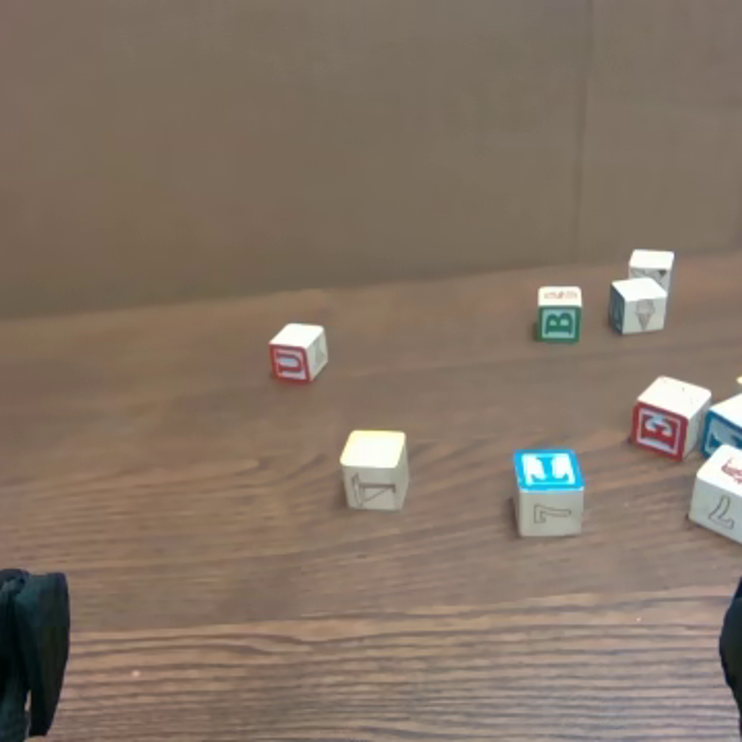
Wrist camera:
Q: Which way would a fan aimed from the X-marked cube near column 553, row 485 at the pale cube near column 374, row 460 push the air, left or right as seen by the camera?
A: left
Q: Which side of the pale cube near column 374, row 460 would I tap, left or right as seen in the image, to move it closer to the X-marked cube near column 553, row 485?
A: left
